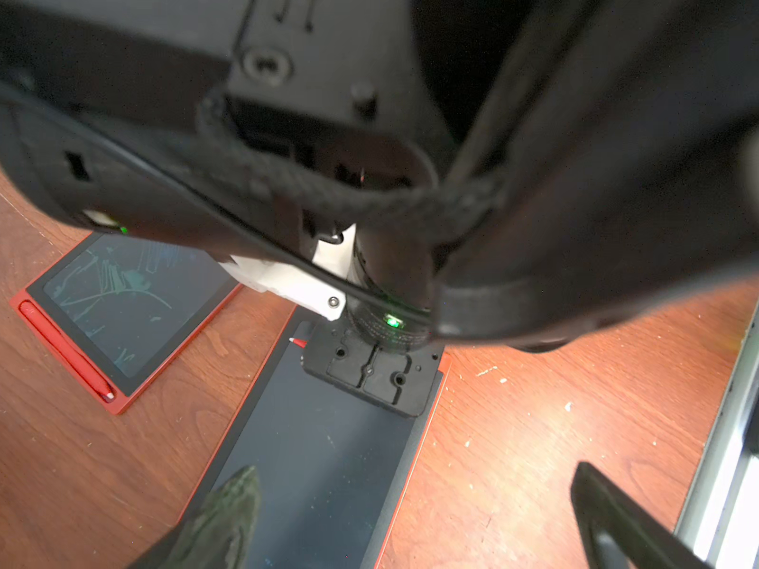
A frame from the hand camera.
State the lateral offset of the tablet at (117, 307) with respect to the gripper tips. Reply in plain English. -> Around 25 cm to the left.
What is the remaining forward travel for the fingers to reach the tablet at (117, 307)? Reply in plain English. -> 17 cm or so.
